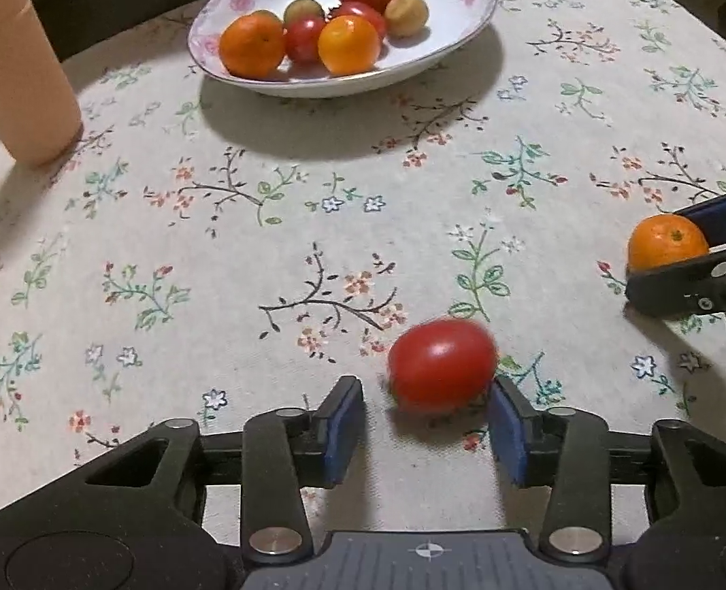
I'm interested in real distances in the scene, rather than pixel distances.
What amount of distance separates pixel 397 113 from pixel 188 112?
125mm

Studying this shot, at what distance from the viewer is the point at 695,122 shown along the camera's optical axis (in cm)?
21.4

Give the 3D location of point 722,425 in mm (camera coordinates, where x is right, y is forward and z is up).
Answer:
(126, 144, -49)

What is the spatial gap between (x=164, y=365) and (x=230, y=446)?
108 millimetres

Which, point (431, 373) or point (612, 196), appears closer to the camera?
point (431, 373)

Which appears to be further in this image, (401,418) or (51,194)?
(51,194)

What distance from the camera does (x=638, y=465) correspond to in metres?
0.087

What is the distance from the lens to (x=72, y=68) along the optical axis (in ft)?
1.052

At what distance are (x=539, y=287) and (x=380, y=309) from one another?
61mm

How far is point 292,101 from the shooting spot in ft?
0.858

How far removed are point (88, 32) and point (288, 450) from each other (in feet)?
1.250

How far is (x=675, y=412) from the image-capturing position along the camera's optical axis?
150 mm

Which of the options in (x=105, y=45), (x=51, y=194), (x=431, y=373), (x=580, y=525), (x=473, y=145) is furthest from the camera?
(x=105, y=45)

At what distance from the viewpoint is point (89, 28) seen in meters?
0.315

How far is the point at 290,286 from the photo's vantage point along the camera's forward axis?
0.201 metres

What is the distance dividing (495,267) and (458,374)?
0.225 feet

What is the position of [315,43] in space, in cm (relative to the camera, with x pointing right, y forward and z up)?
(-2.9, 24.9, 13.3)

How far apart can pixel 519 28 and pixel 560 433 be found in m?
0.264

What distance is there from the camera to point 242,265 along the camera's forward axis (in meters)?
0.210

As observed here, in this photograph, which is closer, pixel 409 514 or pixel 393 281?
pixel 409 514

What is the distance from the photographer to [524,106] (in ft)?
0.772

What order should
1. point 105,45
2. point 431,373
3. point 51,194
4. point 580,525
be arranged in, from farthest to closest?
point 105,45, point 51,194, point 431,373, point 580,525

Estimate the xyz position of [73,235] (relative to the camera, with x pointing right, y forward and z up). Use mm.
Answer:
(-153, 235, 29)
